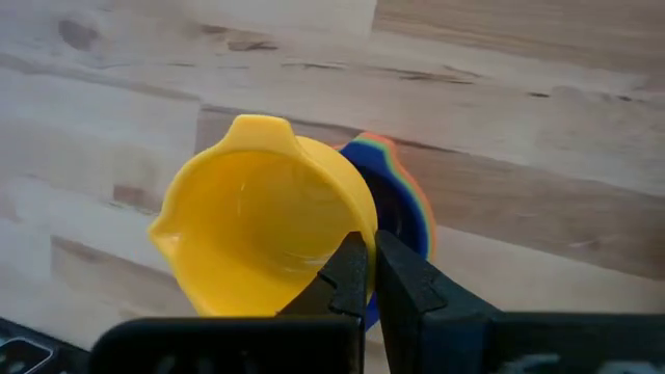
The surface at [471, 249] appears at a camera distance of 19.8 centimetres.
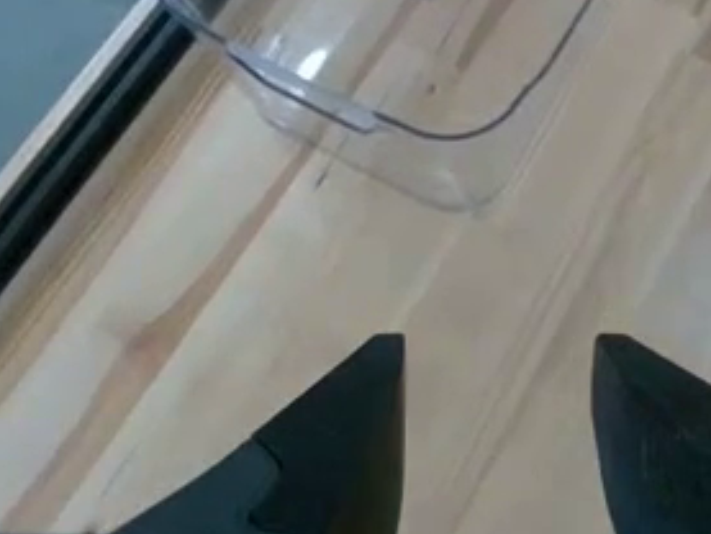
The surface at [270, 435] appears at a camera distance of 7.7 centimetres.
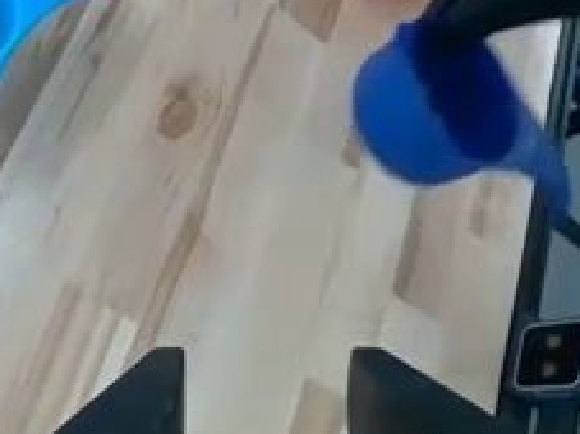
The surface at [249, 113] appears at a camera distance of 44.9 centimetres.
